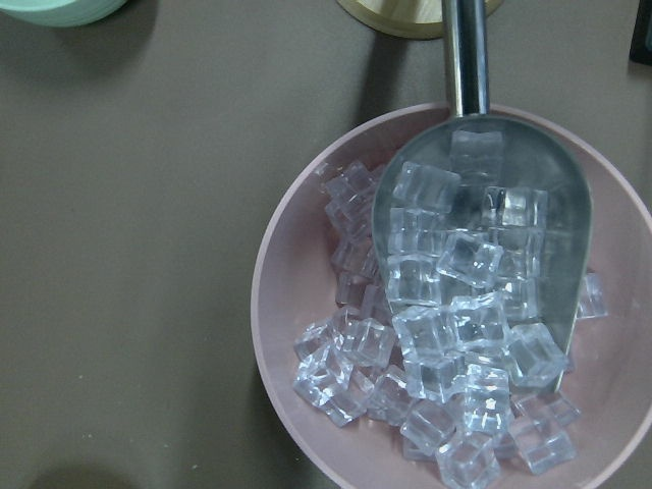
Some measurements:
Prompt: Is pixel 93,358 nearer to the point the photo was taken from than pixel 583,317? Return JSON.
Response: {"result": false}

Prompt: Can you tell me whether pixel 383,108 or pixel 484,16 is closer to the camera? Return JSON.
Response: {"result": "pixel 484,16"}

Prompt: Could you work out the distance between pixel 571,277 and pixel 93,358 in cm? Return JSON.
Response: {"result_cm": 29}

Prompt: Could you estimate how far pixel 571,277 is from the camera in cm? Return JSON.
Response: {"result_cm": 22}

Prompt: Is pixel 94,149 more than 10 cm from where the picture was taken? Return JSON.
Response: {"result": true}

